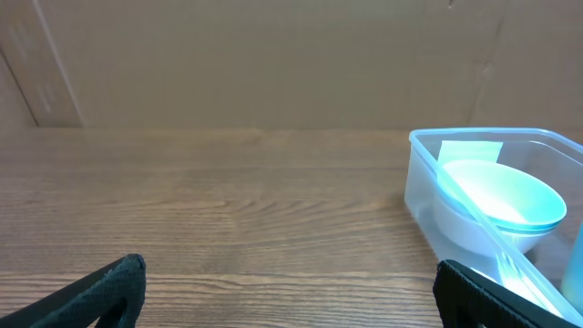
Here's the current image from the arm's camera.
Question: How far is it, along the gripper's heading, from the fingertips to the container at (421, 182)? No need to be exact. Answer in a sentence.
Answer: For the fingertips to be even with the container at (421, 182), the arm must advance 0.24 m.

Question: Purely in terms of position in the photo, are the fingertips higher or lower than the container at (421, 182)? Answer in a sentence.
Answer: In the photo, the fingertips appear lower than the container at (421, 182).

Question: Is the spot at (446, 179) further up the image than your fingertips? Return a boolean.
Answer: True.

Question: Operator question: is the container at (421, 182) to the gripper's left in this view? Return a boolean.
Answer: false

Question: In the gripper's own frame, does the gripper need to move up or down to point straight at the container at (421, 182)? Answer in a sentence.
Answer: In the end effector's frame, the vertical direction toward the container at (421, 182) is down.

